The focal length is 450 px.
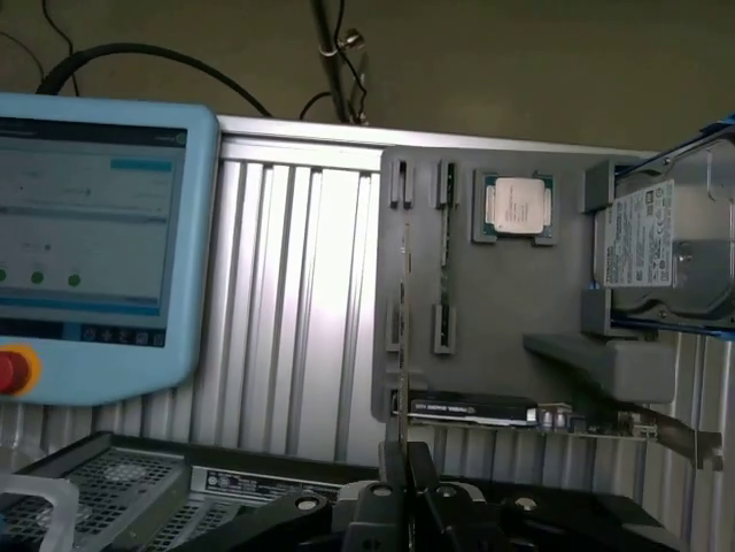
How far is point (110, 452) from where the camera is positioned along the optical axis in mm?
346

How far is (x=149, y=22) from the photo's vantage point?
4.079ft

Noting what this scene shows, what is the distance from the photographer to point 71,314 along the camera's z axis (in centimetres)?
33.0

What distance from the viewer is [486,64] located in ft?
4.028

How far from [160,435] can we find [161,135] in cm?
23.5

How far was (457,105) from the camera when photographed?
122.2cm

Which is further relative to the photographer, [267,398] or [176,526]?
[267,398]

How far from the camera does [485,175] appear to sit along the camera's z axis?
0.346 m

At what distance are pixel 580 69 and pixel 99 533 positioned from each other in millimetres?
1415

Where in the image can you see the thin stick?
(407,263)

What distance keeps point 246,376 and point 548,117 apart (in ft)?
3.803

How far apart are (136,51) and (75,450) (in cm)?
33.4

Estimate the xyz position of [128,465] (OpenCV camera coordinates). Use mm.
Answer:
(-175, 135, 329)

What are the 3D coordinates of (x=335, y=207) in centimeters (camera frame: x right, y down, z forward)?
(-2.5, -6.0, 36.6)

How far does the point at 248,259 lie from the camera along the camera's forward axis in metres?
0.364

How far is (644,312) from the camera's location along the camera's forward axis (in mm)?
281

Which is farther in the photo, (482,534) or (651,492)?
(651,492)

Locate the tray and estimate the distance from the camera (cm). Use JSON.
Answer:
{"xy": [505, 311], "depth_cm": 35.1}

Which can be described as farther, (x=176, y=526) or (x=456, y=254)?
(x=456, y=254)
